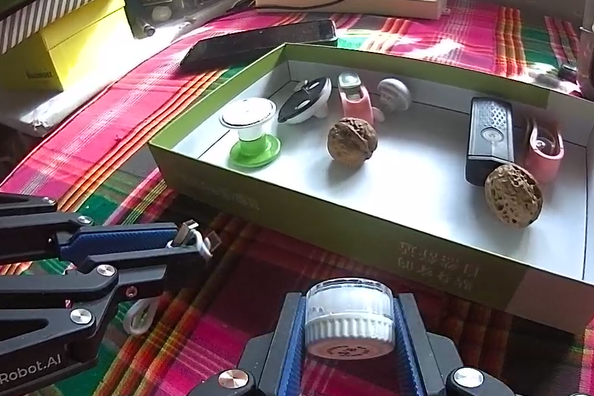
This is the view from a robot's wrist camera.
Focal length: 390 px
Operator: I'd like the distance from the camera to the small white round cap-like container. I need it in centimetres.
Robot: About 10.3 cm
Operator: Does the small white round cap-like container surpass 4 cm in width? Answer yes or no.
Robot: No
